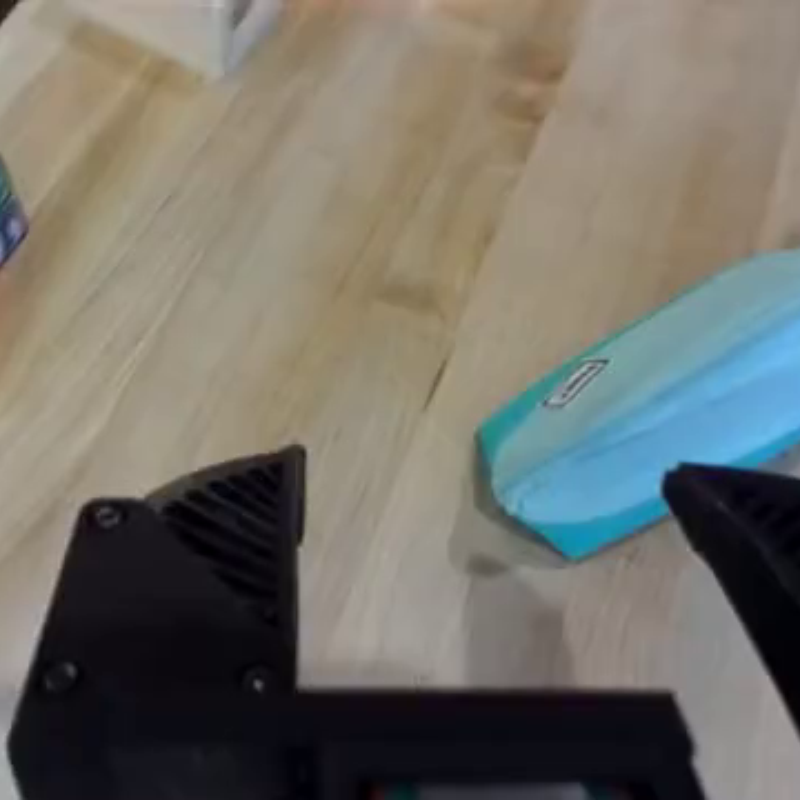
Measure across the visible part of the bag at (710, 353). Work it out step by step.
Real span ≈ 8.5 cm
Opposite edges: (677, 295), (770, 457)
Span in the image = √((770 − 677)² + (457 − 295)²) = 187 px
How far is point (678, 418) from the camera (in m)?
0.32
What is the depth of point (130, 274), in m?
0.42
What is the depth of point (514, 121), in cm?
48.0
